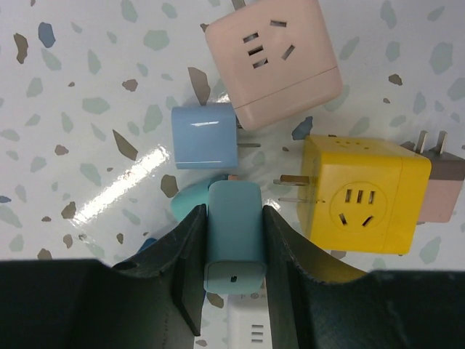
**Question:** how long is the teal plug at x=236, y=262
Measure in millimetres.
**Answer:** 54 mm

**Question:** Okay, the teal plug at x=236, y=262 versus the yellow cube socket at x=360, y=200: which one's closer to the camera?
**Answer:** the teal plug

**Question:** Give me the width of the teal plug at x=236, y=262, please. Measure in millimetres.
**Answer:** 25 mm

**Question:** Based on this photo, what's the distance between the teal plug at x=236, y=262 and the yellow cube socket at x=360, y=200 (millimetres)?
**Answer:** 80 mm

